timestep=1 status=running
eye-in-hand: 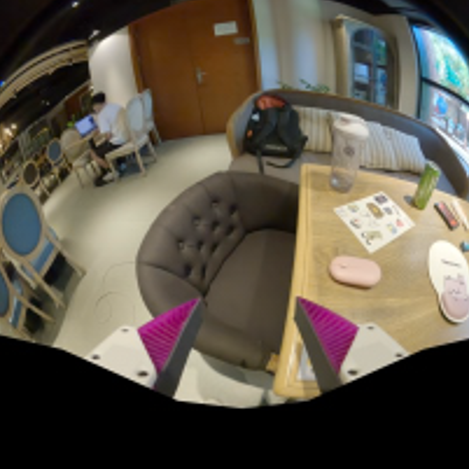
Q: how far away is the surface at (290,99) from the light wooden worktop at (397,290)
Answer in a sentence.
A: The light wooden worktop at (397,290) and the surface at (290,99) are 149.9 centimeters apart.
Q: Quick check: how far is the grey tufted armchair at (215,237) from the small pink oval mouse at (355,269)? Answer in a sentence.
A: A string stretched from the grey tufted armchair at (215,237) to the small pink oval mouse at (355,269) would measure 47.2 centimeters.
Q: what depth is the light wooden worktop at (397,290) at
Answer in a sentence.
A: From the viewpoint of this photo, the light wooden worktop at (397,290) is 29.2 centimeters away.
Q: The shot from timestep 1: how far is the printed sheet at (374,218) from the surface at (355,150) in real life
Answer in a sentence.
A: As the crow flies, the surface at (355,150) to the printed sheet at (374,218) is 17.6 centimeters.
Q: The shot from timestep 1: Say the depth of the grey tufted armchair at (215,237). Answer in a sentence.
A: Looking through the camera, the grey tufted armchair at (215,237) is about 69.5 centimeters away.
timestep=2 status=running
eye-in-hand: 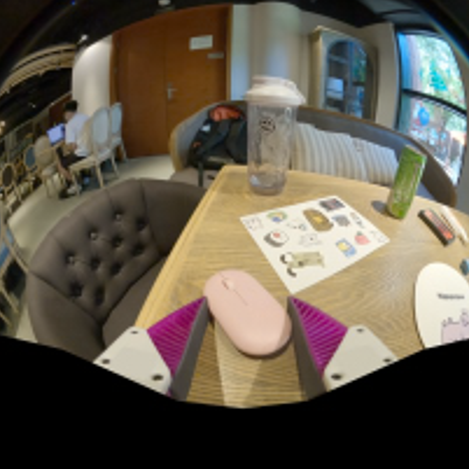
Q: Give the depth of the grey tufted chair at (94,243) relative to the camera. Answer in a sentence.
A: From where the picture was taken, the grey tufted chair at (94,243) is about 44.0 centimeters away.
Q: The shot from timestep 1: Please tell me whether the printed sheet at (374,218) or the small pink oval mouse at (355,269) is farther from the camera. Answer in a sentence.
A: Of the printed sheet at (374,218) and the small pink oval mouse at (355,269), the one with the larger depth is the printed sheet.
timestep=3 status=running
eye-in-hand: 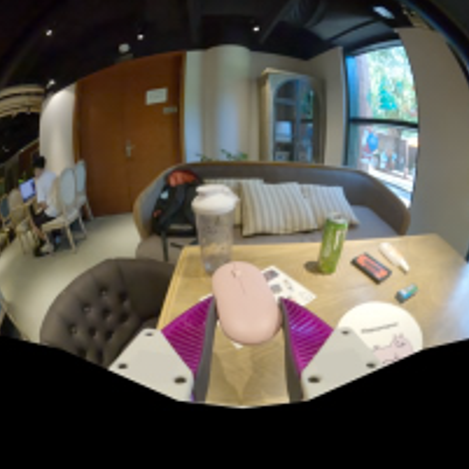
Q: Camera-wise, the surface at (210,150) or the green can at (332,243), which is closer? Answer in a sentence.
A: Measured from the camera, the closer of the surface at (210,150) and the green can at (332,243) is the green can at (332,243).
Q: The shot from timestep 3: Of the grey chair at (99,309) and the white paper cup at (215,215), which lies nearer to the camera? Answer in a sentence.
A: The grey chair at (99,309) and the white paper cup at (215,215) differ in depth, and the closer of them is the white paper cup.
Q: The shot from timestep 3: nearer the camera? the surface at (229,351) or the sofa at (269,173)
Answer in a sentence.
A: Comparing how far the surface at (229,351) and the sofa at (269,173) are from the camera, the nearer is the surface at (229,351).
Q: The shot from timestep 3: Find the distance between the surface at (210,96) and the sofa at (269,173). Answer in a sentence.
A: distance from the surface at (210,96) to the sofa at (269,173) is roughly 178.6 centimeters
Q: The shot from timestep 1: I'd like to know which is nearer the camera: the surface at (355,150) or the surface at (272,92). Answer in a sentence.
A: Of the surface at (355,150) and the surface at (272,92), the one in front from the camera's view is the surface at (355,150).
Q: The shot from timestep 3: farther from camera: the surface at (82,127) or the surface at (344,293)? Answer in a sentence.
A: Of the pair the surface at (82,127) and the surface at (344,293), the one farther out is the surface at (82,127).
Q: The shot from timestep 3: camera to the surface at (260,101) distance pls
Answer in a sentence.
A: The range from the camera to the surface at (260,101) is 234.6 centimeters.
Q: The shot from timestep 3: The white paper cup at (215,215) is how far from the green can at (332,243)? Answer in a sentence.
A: As the crow flies, the green can at (332,243) to the white paper cup at (215,215) is 28.1 centimeters.
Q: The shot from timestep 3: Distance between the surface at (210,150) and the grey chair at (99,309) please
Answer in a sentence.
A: The estimated distance from the grey chair at (99,309) to the surface at (210,150) is 260.7 centimeters.
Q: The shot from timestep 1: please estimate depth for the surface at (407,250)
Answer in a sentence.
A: The estimated depth of the surface at (407,250) from the camera is 34.3 centimeters.
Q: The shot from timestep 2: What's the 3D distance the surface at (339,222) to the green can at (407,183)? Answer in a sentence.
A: The vector from the surface at (339,222) to the green can at (407,183) has a length of 17.4 centimeters.
